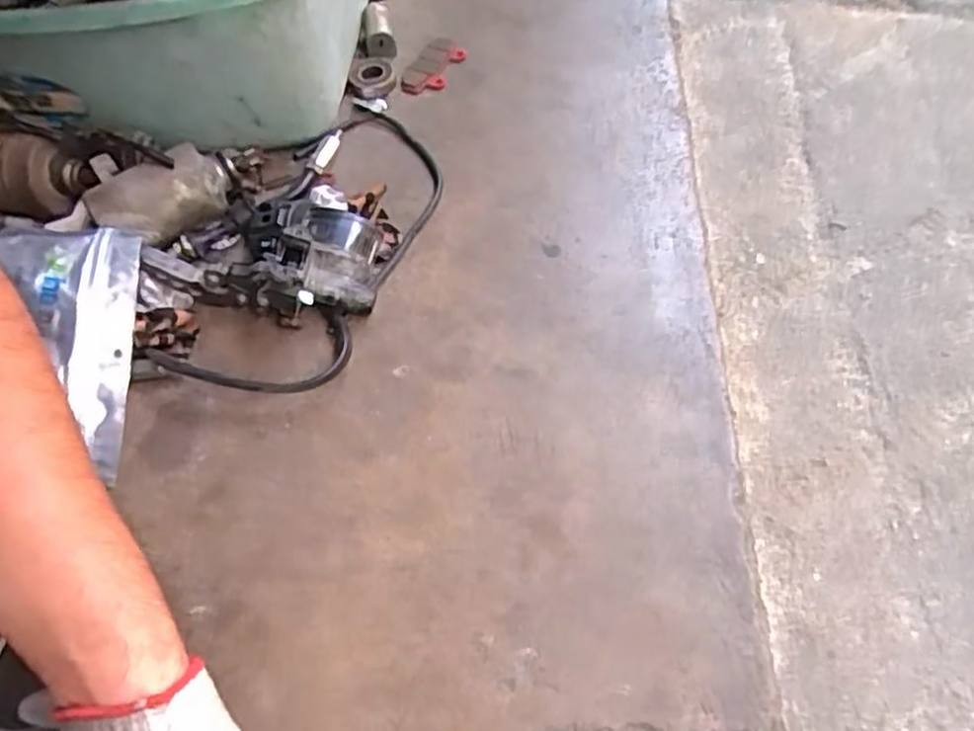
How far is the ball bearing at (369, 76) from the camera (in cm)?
62.1
